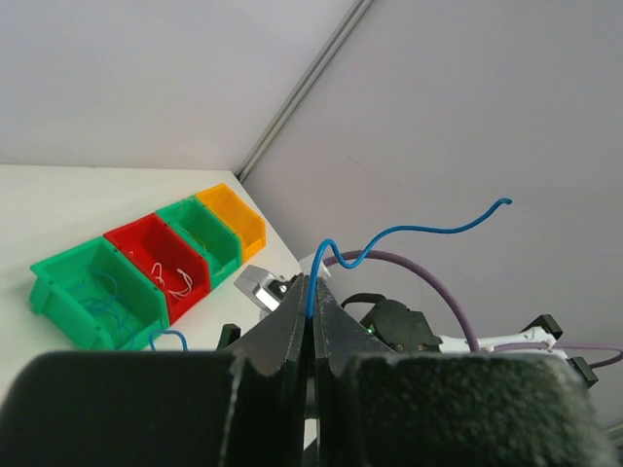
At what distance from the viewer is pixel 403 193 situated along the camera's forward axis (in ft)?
2.98

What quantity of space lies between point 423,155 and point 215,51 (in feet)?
1.63

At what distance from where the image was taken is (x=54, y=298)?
1.694 ft

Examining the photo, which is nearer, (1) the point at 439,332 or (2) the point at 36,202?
(2) the point at 36,202

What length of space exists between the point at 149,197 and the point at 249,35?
0.40 m

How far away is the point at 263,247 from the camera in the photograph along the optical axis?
0.98 meters

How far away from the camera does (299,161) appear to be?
1052 mm

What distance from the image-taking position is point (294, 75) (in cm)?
95.9

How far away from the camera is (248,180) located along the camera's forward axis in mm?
1155

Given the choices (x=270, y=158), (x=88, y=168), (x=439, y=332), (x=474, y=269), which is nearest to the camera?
(x=88, y=168)

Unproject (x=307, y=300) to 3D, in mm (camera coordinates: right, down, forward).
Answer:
(-2, 18, 114)

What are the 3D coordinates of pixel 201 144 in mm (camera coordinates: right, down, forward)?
(-282, -237, 949)

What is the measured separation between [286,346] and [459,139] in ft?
2.78

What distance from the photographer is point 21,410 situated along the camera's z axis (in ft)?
0.10

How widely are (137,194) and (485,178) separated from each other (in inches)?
29.40

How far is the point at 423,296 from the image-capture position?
36.01 inches

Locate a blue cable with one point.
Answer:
(417, 229)
